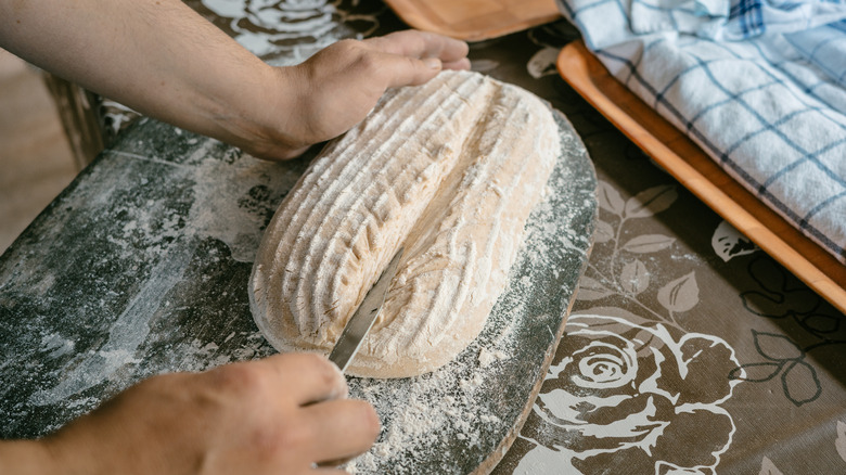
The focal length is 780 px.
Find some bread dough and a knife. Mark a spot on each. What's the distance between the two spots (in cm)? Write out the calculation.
Bread dough: at (419, 204), depth ≈ 58.7 cm
Knife: at (363, 317), depth ≈ 51.0 cm
Gap in the image plane ≈ 8.4 cm
Depth gap = 58.7 - 51.0 = 7.7 cm
Distance = √(gap in the image plane² + depth gap²) = √(8.4² + 7.7²) = 11.4 cm
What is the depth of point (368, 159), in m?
0.597
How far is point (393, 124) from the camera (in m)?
0.626
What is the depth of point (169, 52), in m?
0.572
